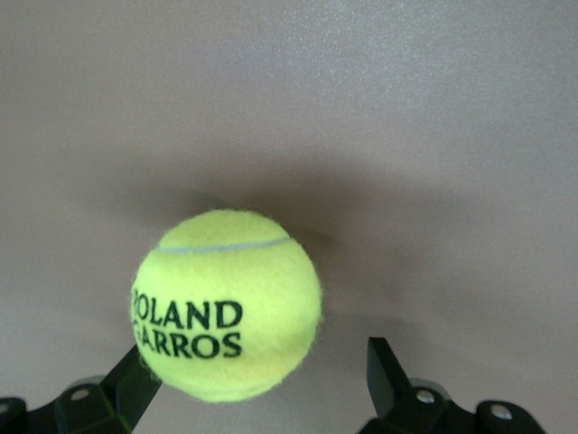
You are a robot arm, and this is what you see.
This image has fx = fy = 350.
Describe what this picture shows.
A yellow-green tennis ball with dark lettering sits by the left finger of an open black gripper, above a plain greyish surface.
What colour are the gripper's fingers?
Black
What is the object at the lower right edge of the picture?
A gripper finger
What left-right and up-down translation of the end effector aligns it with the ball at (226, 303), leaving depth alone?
About 0.3 inches left and 1.7 inches up.
